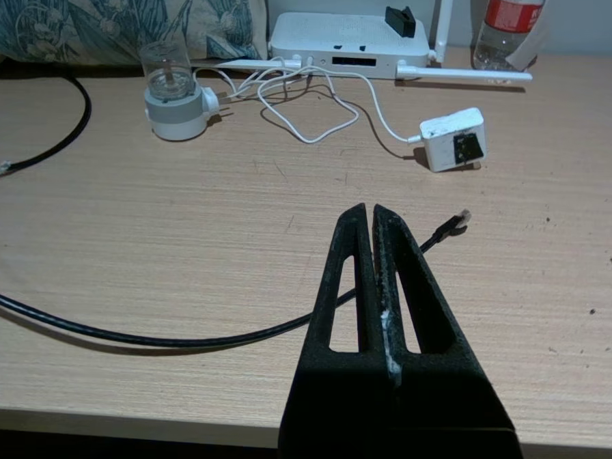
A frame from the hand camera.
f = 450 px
Find the depth of the point at 588,116. (in cm) Format: JSON
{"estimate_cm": 51.4}

Which has more distance from the camera: the point at 176,247 or the point at 188,330? Format: JSON
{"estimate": "point at 176,247"}

How distant is the point at 290,238 from the point at 455,139? (in cm) Format: JSON
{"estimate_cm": 19.0}

